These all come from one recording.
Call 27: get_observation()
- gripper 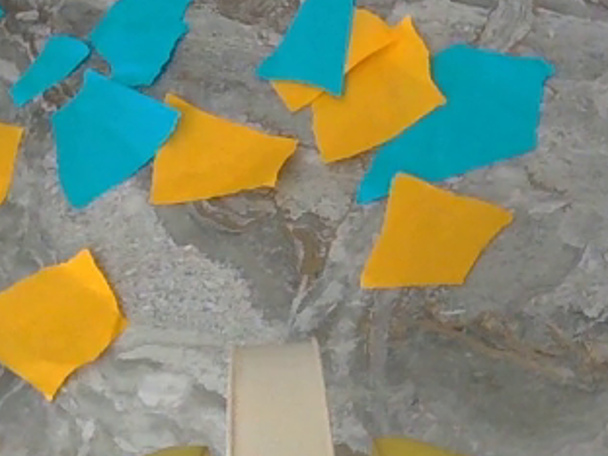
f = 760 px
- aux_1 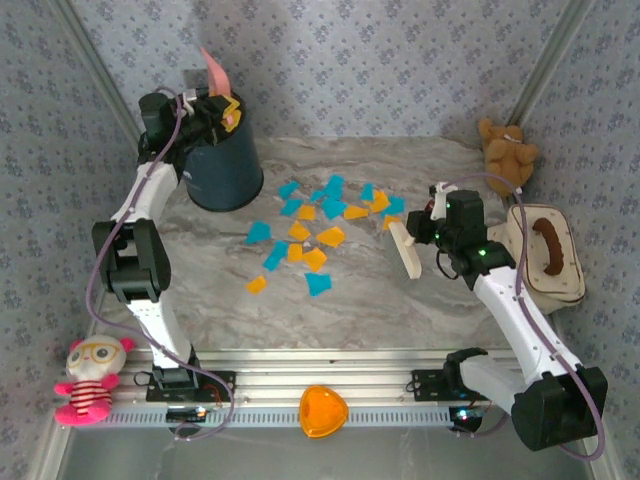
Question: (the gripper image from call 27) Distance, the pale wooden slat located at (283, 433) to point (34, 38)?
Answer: 347 mm or so.

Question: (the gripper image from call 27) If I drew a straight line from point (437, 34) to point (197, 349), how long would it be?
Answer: Close to 184 mm.

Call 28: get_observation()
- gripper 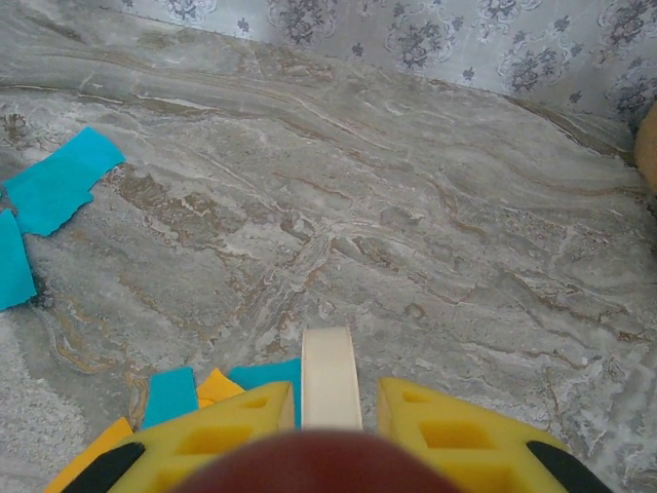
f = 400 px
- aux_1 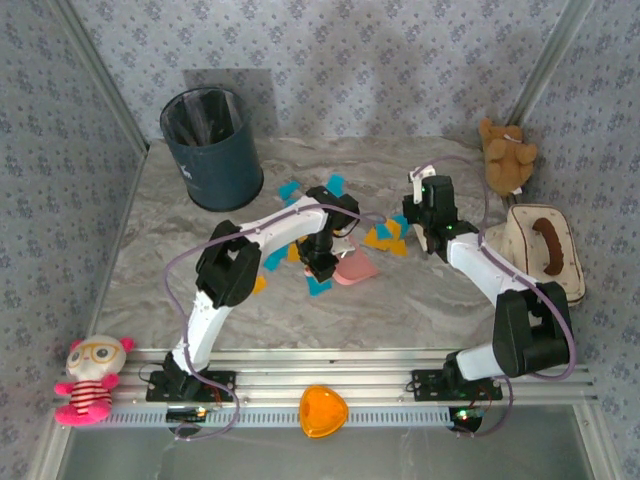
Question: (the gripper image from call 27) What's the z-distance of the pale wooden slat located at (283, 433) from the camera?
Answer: It's about 161 mm away.

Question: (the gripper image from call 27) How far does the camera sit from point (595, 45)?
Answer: 336 mm.

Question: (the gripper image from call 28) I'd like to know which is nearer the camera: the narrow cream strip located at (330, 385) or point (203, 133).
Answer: The narrow cream strip located at (330, 385), by the look of it.

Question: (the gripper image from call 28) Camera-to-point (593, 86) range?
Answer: The depth is 403 mm.

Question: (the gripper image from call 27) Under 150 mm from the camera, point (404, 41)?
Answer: No

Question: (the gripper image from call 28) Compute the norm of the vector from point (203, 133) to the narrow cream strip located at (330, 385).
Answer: Around 292 mm.

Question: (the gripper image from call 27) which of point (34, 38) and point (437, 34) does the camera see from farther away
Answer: Farther: point (34, 38)

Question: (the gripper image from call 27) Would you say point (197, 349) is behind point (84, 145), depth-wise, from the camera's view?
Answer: No

